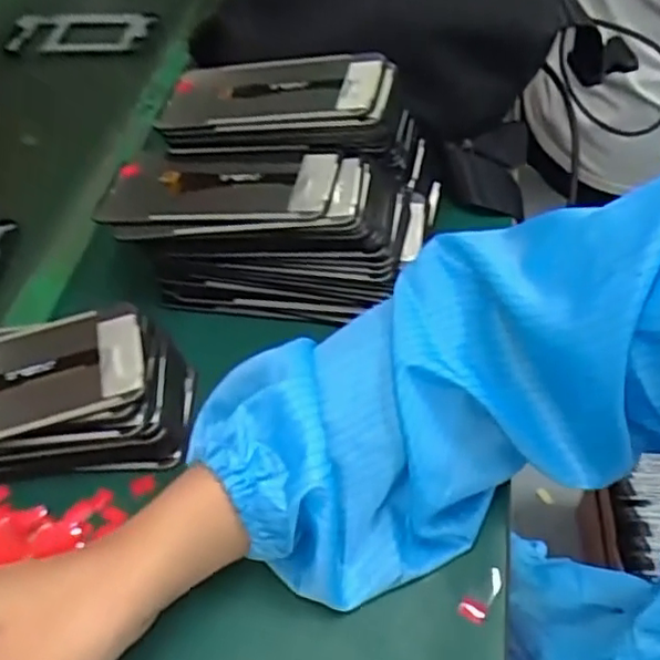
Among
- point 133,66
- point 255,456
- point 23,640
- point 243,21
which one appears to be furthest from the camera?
point 133,66

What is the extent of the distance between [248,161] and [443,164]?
0.480ft

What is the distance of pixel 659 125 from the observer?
2.549 feet

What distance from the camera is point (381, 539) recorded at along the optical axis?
0.349m

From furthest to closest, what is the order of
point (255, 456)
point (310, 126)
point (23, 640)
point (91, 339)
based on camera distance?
point (310, 126) > point (91, 339) > point (255, 456) > point (23, 640)

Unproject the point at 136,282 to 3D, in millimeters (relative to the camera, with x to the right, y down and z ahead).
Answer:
(-131, -32, 471)

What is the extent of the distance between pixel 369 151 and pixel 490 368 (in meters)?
0.185

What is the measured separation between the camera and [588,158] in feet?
2.700

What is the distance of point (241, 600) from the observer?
1.093 feet

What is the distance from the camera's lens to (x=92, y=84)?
2.180 feet

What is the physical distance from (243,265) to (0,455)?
17.9 cm

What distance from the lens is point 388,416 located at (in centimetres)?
33.6

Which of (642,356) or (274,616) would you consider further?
(274,616)

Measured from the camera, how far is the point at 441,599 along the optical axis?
0.343m

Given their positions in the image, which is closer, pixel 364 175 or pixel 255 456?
pixel 255 456

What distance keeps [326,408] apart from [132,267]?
207 millimetres

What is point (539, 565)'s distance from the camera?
1.877 ft

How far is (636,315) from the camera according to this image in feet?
0.889

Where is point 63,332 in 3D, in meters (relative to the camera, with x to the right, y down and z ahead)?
(-0.158, 0.002, 0.412)

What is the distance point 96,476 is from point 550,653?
266 mm

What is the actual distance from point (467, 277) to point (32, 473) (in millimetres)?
266

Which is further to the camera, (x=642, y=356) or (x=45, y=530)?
(x=45, y=530)

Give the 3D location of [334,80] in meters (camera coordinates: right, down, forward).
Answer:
(0.003, -0.166, 0.464)
